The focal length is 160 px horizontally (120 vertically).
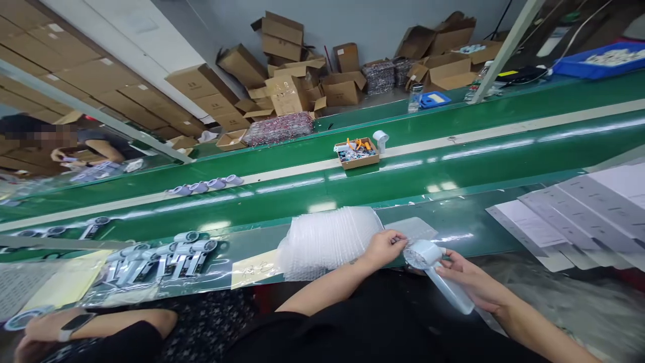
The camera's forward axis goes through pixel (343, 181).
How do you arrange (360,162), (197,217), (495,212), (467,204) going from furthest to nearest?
(197,217), (360,162), (467,204), (495,212)

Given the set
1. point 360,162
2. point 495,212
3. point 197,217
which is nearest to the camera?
point 495,212

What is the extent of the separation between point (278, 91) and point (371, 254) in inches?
97.19

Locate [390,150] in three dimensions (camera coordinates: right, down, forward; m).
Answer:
(0.253, -0.222, 0.858)

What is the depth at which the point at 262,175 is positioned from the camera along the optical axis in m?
0.900

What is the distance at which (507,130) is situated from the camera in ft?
2.598

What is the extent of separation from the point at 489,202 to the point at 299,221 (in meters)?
0.729

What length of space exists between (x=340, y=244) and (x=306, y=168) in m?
0.578

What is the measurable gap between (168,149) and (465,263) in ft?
5.656

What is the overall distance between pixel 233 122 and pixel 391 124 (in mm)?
2913

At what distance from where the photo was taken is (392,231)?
0.383 m

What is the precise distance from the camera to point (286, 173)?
88.5 cm

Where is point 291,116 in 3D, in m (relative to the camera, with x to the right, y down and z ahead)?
(-0.384, -0.619, 1.146)

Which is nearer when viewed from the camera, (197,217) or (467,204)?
(467,204)

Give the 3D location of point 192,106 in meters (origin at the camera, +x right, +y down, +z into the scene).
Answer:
(-2.469, -1.623, 2.567)

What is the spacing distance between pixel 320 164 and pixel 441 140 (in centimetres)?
67.8

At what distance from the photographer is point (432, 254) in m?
0.322

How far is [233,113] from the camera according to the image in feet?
8.494

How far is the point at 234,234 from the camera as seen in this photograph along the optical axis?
703 mm

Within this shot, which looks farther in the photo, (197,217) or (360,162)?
(197,217)

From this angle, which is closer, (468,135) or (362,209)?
(362,209)

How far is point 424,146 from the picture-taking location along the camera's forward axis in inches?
32.79

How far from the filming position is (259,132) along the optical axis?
3.568ft
